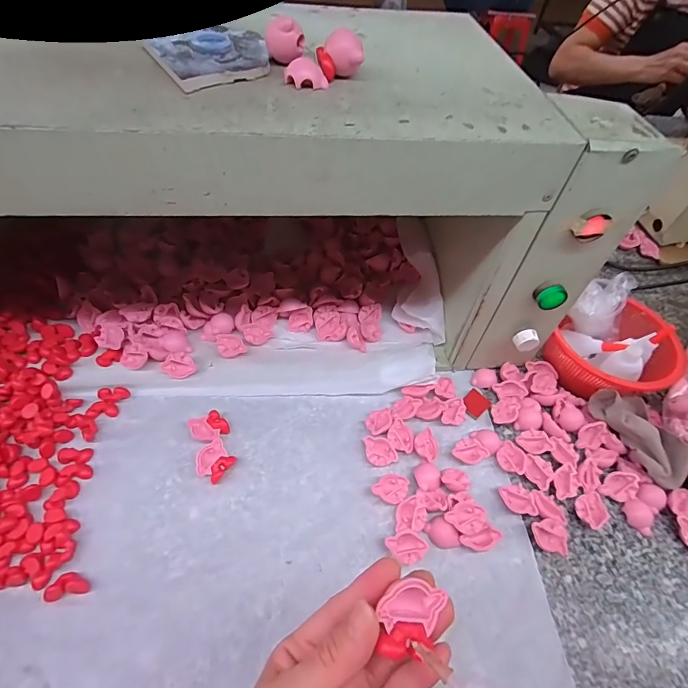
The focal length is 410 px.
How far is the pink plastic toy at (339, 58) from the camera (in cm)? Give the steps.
Edges: (330, 33), (352, 76)
True size ≈ 3.5 cm
Size in pixels = sqrt((352 - 330)^2 + (76 - 33)^2) = 48 px
Depth = focal length * true size / size in pixels = 410 * 3.5 / 48 = 29.9 cm
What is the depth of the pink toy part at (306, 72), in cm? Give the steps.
Edges: (284, 81), (328, 81)
True size ≈ 3.2 cm
Size in pixels = 328 - 284 = 44 px
Depth = focal length * true size / size in pixels = 410 * 3.2 / 44 = 29.8 cm
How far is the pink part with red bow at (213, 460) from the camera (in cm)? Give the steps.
Edges: (223, 443), (197, 474)
True size ≈ 4.0 cm
Size in pixels = sqrt((223 - 197)^2 + (474 - 443)^2) = 40 px
Depth = focal length * true size / size in pixels = 410 * 4.0 / 40 = 41.0 cm
